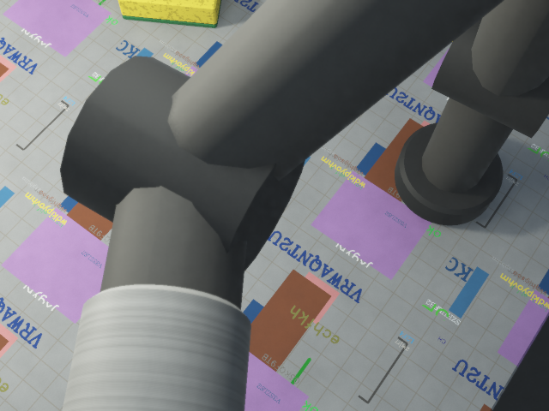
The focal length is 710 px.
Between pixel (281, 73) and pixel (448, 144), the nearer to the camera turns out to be pixel (281, 73).
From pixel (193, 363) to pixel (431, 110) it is 56.1 centimetres.
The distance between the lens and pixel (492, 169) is 69.0 centimetres.
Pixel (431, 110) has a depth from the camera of 75.7 centimetres.
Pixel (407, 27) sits 24.4 centimetres from the camera.
